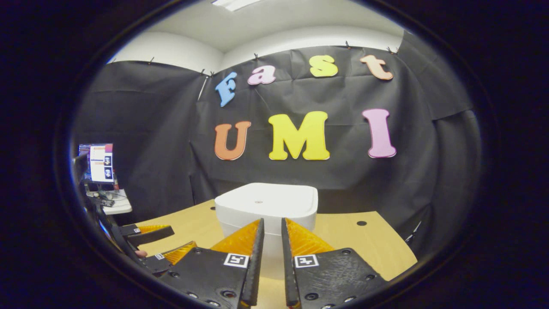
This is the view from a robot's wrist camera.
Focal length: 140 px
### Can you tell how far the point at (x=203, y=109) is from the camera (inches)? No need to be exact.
41

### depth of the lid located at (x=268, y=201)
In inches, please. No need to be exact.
10

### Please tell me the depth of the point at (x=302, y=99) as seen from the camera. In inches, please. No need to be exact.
30

